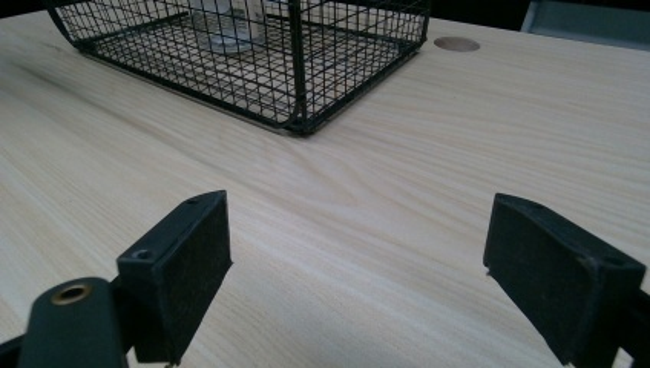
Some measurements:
So how far is the basket @ (299, 69) from the spot at pixel (459, 163)?
Options: 6 cm | 11 cm
=> 11 cm
The spot at pixel (443, 66) from the spot at pixel (34, 186), distance?
Options: 69 cm | 33 cm | 23 cm | 48 cm
=> 33 cm
I'd like to know the distance between the spot at pixel (204, 201) and the spot at pixel (195, 287).
Options: 6 cm | 2 cm | 3 cm | 11 cm
=> 2 cm
Next, the distance between the spot at pixel (135, 178) and the spot at pixel (213, 169).
Options: 5 cm | 9 cm | 18 cm | 2 cm
=> 5 cm
Depth of the spot at pixel (443, 66) minus depth of the spot at pixel (195, 287)?
Options: 25 cm | 12 cm | 17 cm | 8 cm
=> 25 cm
Which has the larger depth value, the spot at pixel (213, 169) or the spot at pixel (204, 201)?
Options: the spot at pixel (204, 201) | the spot at pixel (213, 169)
=> the spot at pixel (213, 169)
For this image, determine the depth of the basket @ (299, 69).
Options: 11 cm | 19 cm | 34 cm | 60 cm
=> 19 cm
I'd like the distance from the camera to the spot at pixel (135, 178).
Options: 44 cm | 9 cm | 95 cm | 20 cm
=> 20 cm
